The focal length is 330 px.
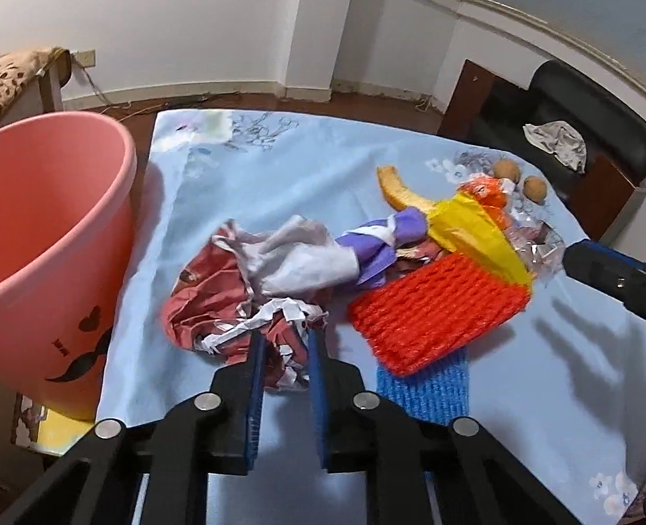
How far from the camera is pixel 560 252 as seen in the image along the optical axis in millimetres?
247

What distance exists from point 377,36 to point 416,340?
2158 mm

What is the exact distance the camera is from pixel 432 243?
0.206 meters

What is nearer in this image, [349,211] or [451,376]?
[451,376]

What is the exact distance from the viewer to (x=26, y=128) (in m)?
0.183

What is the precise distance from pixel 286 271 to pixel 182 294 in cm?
4.9

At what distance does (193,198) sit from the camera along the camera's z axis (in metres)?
0.206

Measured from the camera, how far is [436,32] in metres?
1.791

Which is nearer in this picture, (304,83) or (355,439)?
(355,439)

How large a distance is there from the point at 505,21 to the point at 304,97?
1.448 meters

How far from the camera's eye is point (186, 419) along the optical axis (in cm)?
6.6

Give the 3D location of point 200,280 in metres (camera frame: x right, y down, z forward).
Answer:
(-0.056, 0.008, 0.142)

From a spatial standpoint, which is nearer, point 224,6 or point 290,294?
point 290,294

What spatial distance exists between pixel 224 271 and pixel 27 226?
0.885 feet

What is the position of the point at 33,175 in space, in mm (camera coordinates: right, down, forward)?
(-269, -81, 208)

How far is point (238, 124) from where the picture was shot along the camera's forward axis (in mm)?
287

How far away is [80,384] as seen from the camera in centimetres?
18.8

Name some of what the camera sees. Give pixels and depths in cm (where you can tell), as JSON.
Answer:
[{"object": "red foam net", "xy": [434, 309]}, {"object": "pink bin", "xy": [14, 245], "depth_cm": 22.2}, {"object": "crumpled red-and-white paper", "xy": [227, 309], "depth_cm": 14.1}, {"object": "worktop", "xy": [525, 383], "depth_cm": 17.7}]
